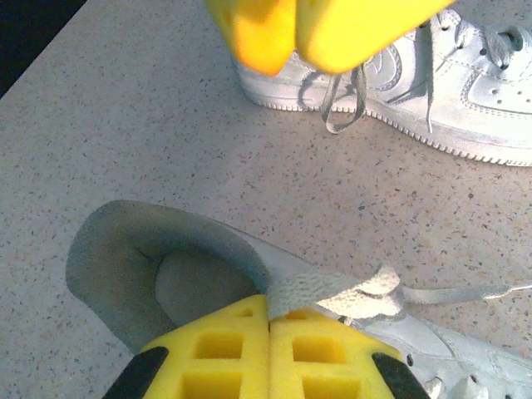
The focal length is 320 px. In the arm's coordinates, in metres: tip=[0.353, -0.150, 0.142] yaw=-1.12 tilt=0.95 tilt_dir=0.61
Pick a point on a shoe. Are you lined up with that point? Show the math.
Shoe: at (450, 85)
Where the gripper would land if it went straight down: (315, 341)
Gap right in the picture ≈ 0.096 m
Gap up in the picture ≈ 0.140 m
Picture right, in the arm's axes = (cos(yaw), sin(yaw)) = (cos(-1.12), sin(-1.12)) = (0.436, -0.900)
Picture up, in the arm's axes = (-sin(yaw), cos(yaw)) = (0.900, 0.436)
Move = gap right × picture right + gap up × picture up = 0.096 × (0.436, -0.900) + 0.140 × (0.900, 0.436) = (0.168, -0.025) m
Goal = tip + move = (0.353, -0.150) + (0.168, -0.025) = (0.521, -0.175) m
Distance to move = √(0.168² + (-0.025)²) = 0.170 m
Lined up (within 0.02 m)? 0.170 ≥ 0.02, so no
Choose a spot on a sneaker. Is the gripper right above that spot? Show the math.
Sneaker: at (139, 255)
Where the gripper would land if it went straight down: (315, 341)
Gap right in the picture ≈ -0.076 m
Gap up in the picture ≈ 0.034 m
Picture right, in the arm's axes = (cos(yaw), sin(yaw)) = (cos(-1.12), sin(-1.12)) = (0.436, -0.900)
Picture up, in the arm's axes = (-sin(yaw), cos(yaw)) = (0.900, 0.436)
Move = gap right × picture right + gap up × picture up = -0.076 × (0.436, -0.900) + 0.034 × (0.900, 0.436) = (-0.003, 0.083) m
Goal = tip + move = (0.353, -0.150) + (-0.003, 0.083) = (0.350, -0.067) m
Distance to move = √((-0.003)² + 0.083²) = 0.083 m
Lined up (within 0.02 m)? 0.083 ≥ 0.02, so no
